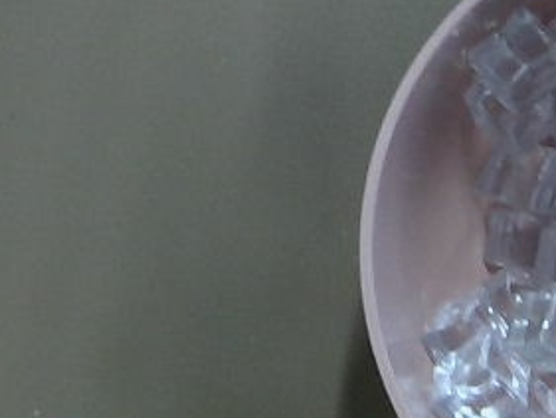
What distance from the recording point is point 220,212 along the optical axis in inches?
14.29

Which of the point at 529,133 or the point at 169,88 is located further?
the point at 169,88

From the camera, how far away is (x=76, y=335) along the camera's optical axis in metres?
0.368

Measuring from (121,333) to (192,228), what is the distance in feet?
0.160

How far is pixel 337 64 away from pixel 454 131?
7.2 centimetres

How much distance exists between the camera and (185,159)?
0.367 metres

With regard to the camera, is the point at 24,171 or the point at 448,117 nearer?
the point at 448,117

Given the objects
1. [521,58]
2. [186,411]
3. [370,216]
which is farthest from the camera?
[186,411]

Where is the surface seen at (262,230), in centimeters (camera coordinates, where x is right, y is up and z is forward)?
(-0.6, -0.8, 36.0)

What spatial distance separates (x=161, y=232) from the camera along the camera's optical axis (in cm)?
36.6

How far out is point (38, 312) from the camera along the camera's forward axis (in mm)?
371

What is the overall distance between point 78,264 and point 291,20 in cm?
12.8

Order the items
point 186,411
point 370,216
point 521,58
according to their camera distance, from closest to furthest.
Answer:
point 370,216
point 521,58
point 186,411

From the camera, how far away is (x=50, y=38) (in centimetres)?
37.8

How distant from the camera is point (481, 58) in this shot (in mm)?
286

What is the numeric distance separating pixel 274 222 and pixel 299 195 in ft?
0.048

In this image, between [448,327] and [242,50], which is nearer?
[448,327]

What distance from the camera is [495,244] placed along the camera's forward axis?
32.5 centimetres

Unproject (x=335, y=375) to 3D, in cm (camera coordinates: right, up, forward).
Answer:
(2.2, -6.3, 35.2)

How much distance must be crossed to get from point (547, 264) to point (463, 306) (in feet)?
0.105

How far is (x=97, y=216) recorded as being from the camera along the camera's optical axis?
14.58 inches

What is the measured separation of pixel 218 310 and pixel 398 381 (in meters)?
0.119

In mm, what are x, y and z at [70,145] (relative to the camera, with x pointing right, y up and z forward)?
(-82, 26, 374)
